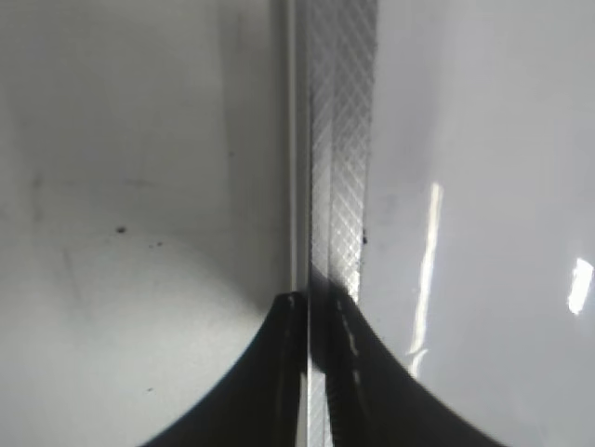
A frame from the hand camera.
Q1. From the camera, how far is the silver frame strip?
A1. Maybe 10.0 cm.

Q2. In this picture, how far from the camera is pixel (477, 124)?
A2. Roughly 11.1 cm.

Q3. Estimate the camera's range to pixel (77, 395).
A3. 11.5 cm.

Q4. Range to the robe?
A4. There isn't a robe in this view.

